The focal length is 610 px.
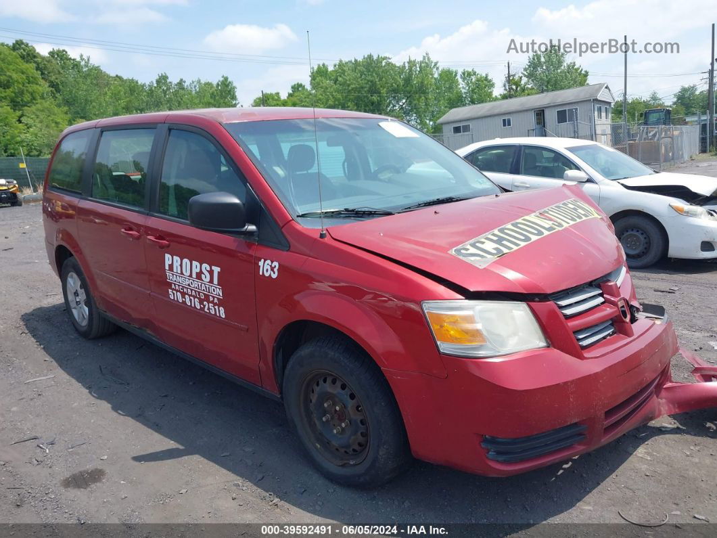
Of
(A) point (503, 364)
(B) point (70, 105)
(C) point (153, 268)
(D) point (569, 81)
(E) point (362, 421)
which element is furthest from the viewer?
(D) point (569, 81)

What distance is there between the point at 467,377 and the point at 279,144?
1.89m

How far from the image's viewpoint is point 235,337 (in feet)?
11.6

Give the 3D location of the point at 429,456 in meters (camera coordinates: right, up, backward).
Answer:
(0.31, -0.83, -2.71)

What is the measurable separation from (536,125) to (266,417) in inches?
1757

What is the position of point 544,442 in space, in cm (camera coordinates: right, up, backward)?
(79, -73, -259)

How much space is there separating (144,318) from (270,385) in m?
1.45

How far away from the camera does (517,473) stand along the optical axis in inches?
102

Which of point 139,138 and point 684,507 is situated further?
point 139,138

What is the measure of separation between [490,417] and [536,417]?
188mm

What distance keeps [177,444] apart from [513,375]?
2159mm

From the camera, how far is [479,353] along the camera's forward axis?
2.50 metres

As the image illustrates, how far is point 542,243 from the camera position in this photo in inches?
116

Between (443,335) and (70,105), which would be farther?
(70,105)

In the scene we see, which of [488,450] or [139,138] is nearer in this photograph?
[488,450]

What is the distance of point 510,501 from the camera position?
9.58 ft

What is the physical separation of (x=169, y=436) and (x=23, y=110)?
5255 centimetres

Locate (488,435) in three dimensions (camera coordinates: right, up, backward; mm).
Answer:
(535, -687, -2531)

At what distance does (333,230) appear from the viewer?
121 inches

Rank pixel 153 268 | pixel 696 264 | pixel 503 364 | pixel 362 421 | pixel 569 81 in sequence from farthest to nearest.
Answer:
pixel 569 81 → pixel 696 264 → pixel 153 268 → pixel 362 421 → pixel 503 364

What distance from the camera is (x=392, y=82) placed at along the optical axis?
189 ft

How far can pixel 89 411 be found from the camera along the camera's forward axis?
165 inches

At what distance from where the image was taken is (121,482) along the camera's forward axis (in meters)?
3.29
